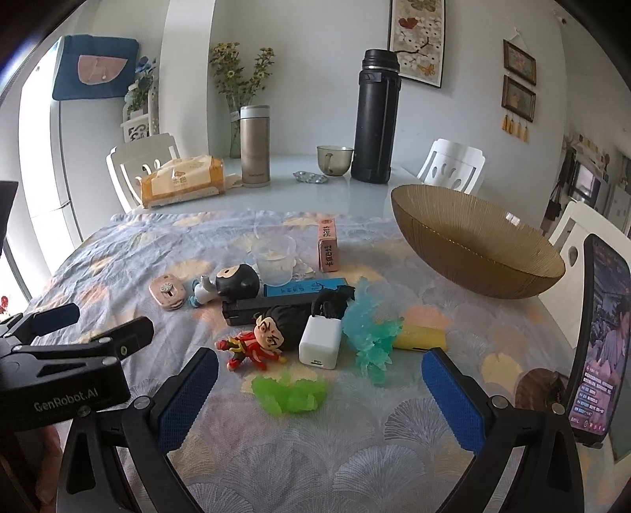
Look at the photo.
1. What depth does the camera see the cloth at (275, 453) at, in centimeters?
approximately 11.8 centimeters
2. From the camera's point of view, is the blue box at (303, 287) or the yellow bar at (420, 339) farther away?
the blue box
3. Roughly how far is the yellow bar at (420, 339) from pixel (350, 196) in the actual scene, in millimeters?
approximately 388 millimeters
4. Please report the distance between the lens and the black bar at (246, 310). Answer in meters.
approximately 0.188 meters
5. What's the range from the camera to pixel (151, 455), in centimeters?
approximately 3.9 centimeters
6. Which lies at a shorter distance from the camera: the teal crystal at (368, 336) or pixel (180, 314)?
the teal crystal at (368, 336)
